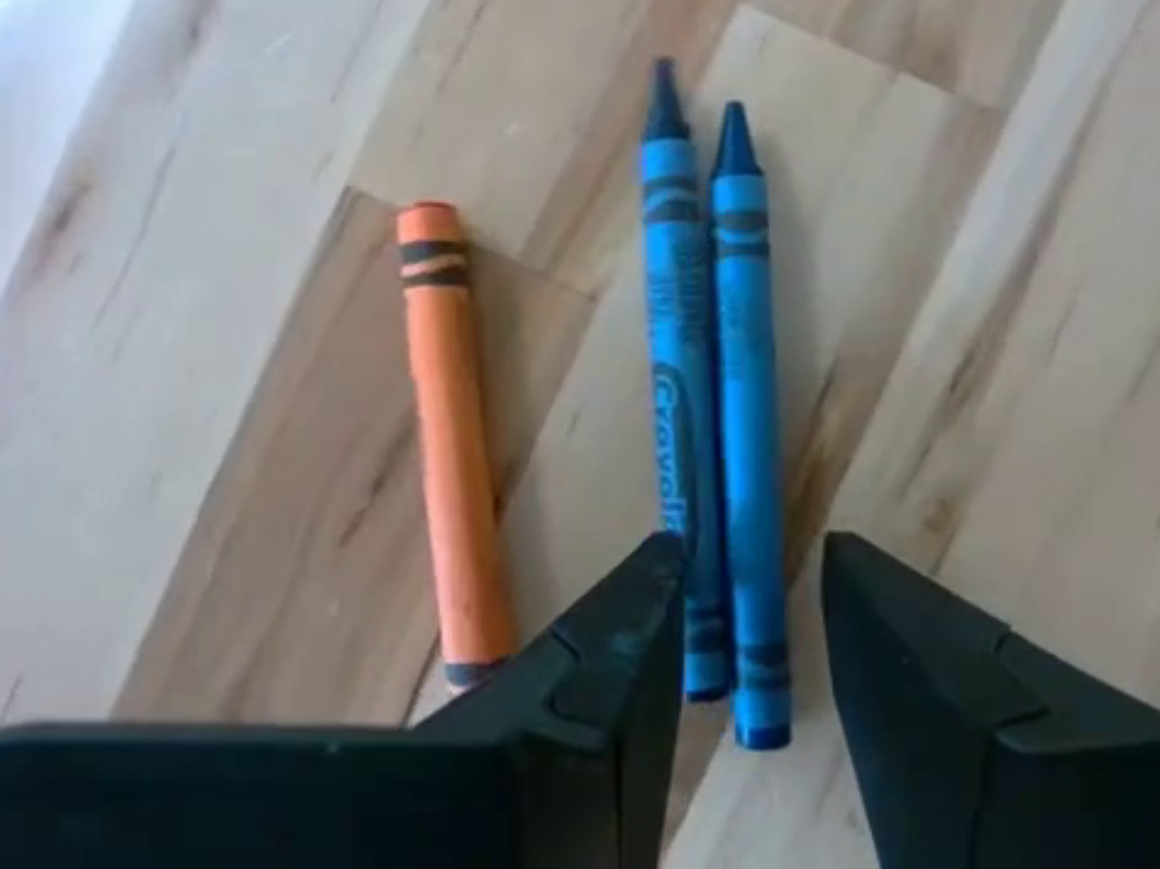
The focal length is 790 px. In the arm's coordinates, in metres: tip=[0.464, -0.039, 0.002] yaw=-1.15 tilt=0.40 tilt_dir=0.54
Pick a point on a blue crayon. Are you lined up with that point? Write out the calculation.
Blue crayon: pixel (741, 455)
Where the gripper would land: (764, 571)
Error right in the image ≈ -0.003 m
Error up in the image ≈ 0.017 m
Image right, in the arm's axes = (cos(yaw), sin(yaw)) = (cos(-1.15), sin(-1.15)) = (0.408, -0.913)
Image up, in the arm's axes = (-sin(yaw), cos(yaw)) = (0.913, 0.408)
Move = error right × image right + error up × image up = -0.003 × (0.408, -0.913) + 0.017 × (0.913, 0.408) = (0.014, 0.010) m
New position = tip + move = (0.464, -0.039) + (0.014, 0.010) = (0.478, -0.029) m
Length of the move = √(0.014² + 0.010²) = 0.017 m
Lined up (within 0.02 m)? 0.017 < 0.02, so yes
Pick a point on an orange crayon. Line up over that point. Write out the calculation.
Orange crayon: pixel (455, 430)
Where the gripper would land: (764, 571)
Error right in the image ≈ -0.044 m
Error up in the image ≈ 0.021 m
Image right, in the arm's axes = (cos(yaw), sin(yaw)) = (cos(-1.15), sin(-1.15)) = (0.408, -0.913)
Image up, in the arm's axes = (-sin(yaw), cos(yaw)) = (0.913, 0.408)
Move = error right × image right + error up × image up = -0.044 × (0.408, -0.913) + 0.021 × (0.913, 0.408) = (0.001, 0.049) m
New position = tip + move = (0.464, -0.039) + (0.001, 0.049) = (0.465, 0.010) m
Length of the move = √(0.001² + 0.049²) = 0.049 m
Lined up to begin with (within 0.02 m)? 0.049 ≥ 0.02, so no
